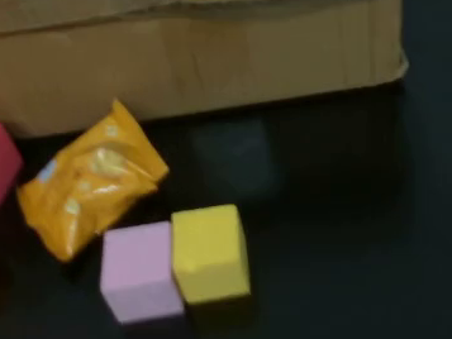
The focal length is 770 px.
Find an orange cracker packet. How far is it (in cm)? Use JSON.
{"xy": [112, 166], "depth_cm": 45.8}
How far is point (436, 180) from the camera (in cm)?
46.9
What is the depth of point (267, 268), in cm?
43.4
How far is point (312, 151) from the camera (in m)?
0.493
